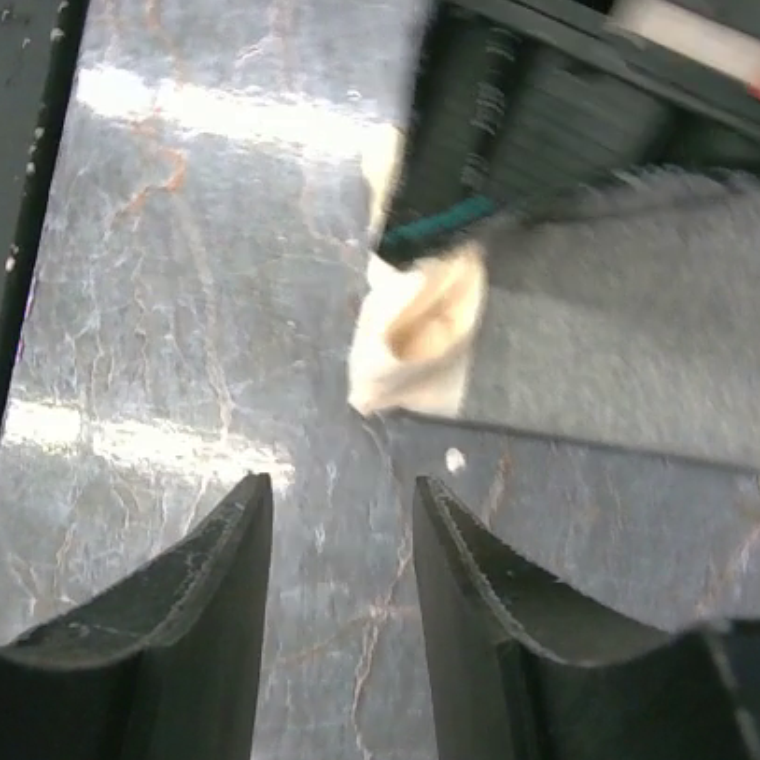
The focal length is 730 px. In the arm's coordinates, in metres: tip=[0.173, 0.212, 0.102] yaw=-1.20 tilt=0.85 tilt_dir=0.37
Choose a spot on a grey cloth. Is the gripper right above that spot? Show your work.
Grey cloth: pixel (691, 322)
Where the gripper would land: (343, 456)
Offset right in the picture ≈ 0.115 m
Offset up in the picture ≈ 0.043 m
Picture right, in the arm's axes = (cos(yaw), sin(yaw)) = (cos(-1.20), sin(-1.20)) = (0.362, -0.932)
Picture up, in the arm's axes = (-sin(yaw), cos(yaw)) = (0.932, 0.362)
Move = offset right × picture right + offset up × picture up = 0.115 × (0.362, -0.932) + 0.043 × (0.932, 0.362) = (0.082, -0.092) m
Target = tip + move = (0.173, 0.212) + (0.082, -0.092) = (0.255, 0.120) m
Length of the move = √(0.082² + (-0.092)²) = 0.123 m
Lined up (within 0.02 m)? 0.123 ≥ 0.02, so no
